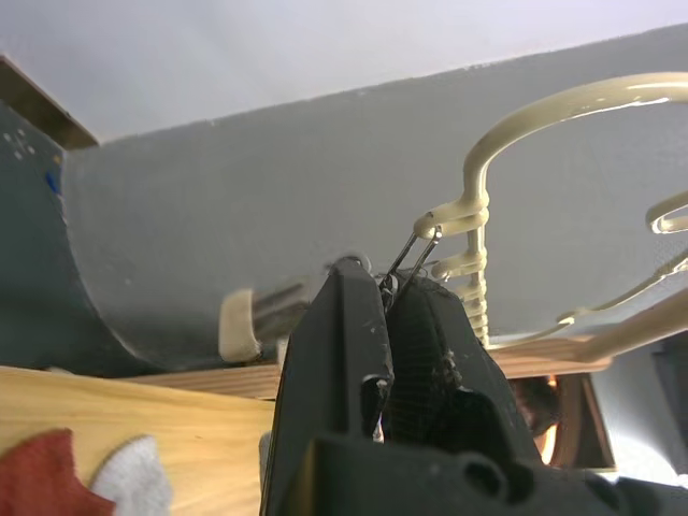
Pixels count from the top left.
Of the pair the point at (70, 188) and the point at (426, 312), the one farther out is the point at (70, 188).
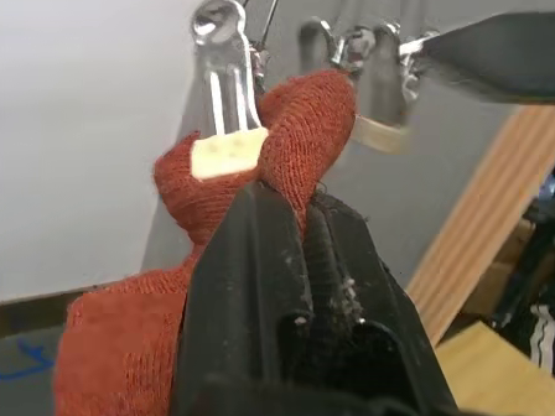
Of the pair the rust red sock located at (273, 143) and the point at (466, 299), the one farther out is the point at (466, 299).
